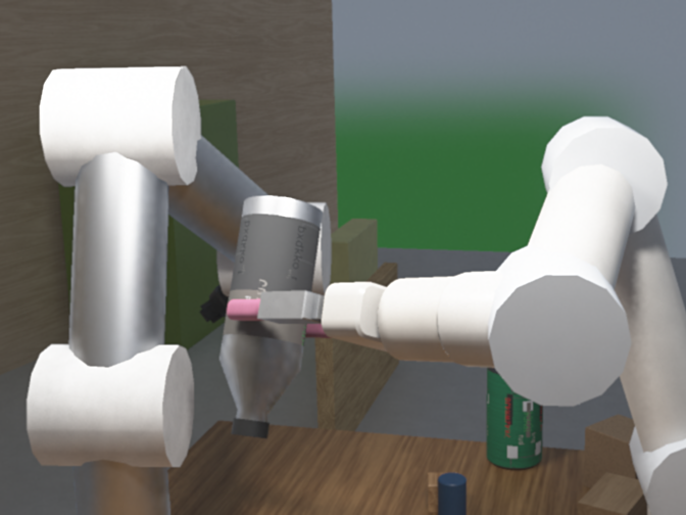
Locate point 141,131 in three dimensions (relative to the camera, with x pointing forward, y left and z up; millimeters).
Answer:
(821, 170, 106)

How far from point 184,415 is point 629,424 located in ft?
1.675

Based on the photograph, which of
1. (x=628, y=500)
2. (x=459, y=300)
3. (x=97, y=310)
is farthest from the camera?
(x=628, y=500)

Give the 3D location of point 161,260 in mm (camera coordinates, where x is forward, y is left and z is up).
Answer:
(850, 158, -2)

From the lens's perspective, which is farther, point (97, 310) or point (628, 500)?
point (628, 500)

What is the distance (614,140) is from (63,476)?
2424 millimetres

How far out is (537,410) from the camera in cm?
111.9

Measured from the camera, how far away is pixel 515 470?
1132 millimetres

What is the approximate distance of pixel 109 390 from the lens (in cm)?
79.7

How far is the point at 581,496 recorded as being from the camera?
1.065 m

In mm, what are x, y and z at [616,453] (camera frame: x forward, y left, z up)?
(1044, -295, -211)

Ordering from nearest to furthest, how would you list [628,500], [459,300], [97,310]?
[459,300] → [97,310] → [628,500]

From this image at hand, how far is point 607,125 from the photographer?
2.345 feet

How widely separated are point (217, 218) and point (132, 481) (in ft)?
0.883

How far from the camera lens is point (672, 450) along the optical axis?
749 millimetres

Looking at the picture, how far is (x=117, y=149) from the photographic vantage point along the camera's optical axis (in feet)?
2.721

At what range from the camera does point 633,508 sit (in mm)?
933

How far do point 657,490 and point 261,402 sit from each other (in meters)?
0.320

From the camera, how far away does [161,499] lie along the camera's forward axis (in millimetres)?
850

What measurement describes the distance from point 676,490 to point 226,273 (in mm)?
520

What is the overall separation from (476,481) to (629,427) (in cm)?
18.2

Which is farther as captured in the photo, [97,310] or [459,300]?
[97,310]
